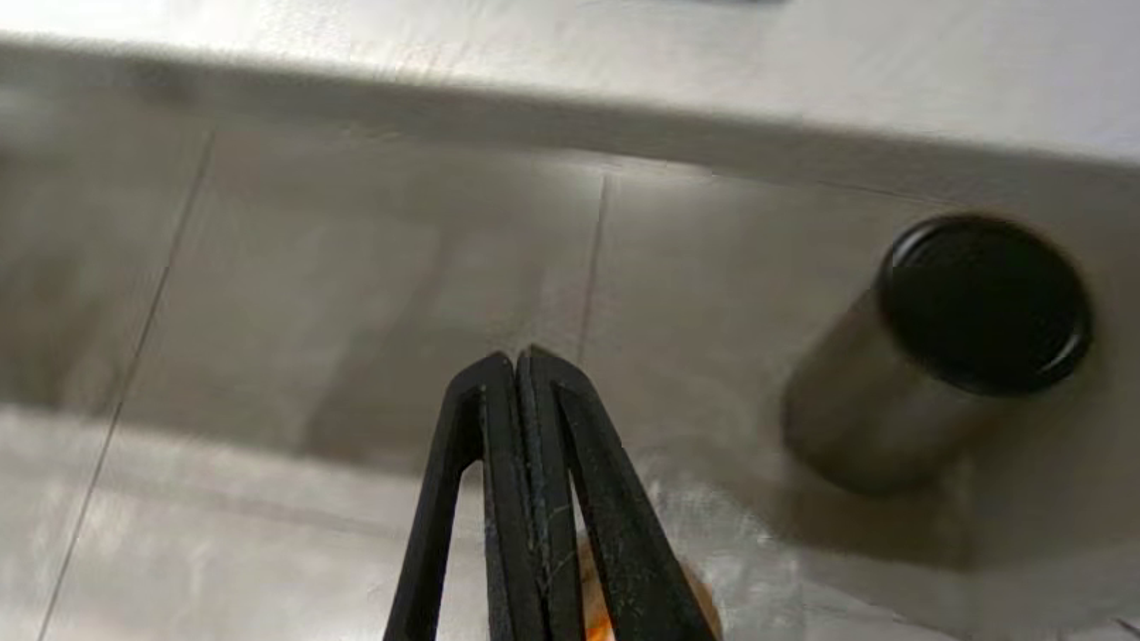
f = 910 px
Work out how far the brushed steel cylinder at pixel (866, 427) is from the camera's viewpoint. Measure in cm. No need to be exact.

100 centimetres.

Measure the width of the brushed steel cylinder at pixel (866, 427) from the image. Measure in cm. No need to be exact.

20 centimetres.

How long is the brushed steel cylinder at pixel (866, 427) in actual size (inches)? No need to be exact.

15 inches.

